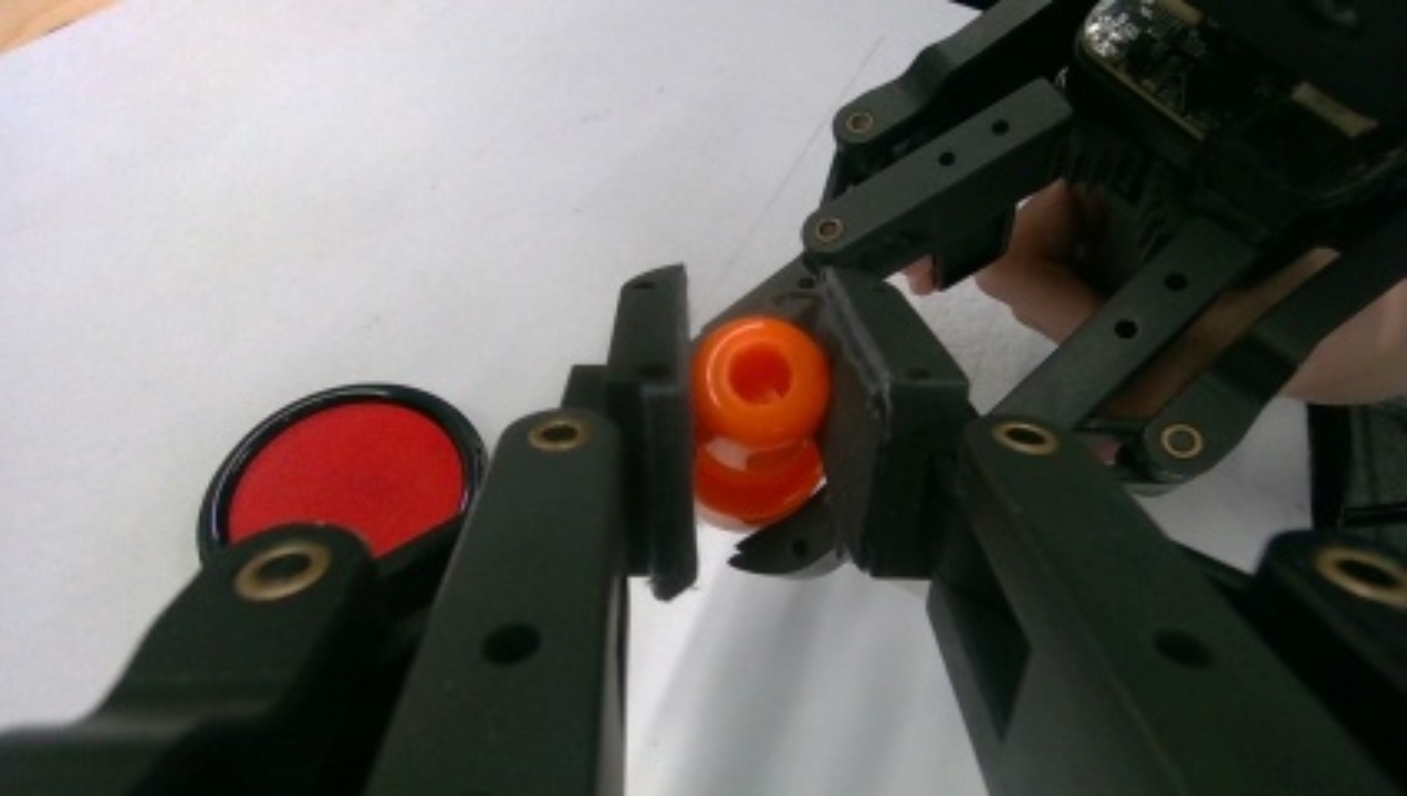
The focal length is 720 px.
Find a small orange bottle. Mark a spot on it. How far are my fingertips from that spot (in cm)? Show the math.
Where the fingertips would meet: pixel (735, 367), depth ~ 10.8 cm
Small orange bottle: pixel (758, 363), depth ~ 10.5 cm
Ahead = object depth - fingertip depth = 10.5 - 10.8 = -0.3 cm
Right of the fingertips ~ 0.3 cm
Down from the fingertips ~ 0.0 cm
Straight-line distance = sqrt(ahead**2 + right**2 + down**2) = sqrt((-0.3)**2 + 0.3**2 + 0.0**2) = 0.4 cm
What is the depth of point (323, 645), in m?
0.051
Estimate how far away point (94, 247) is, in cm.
23.2
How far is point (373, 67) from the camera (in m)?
0.303
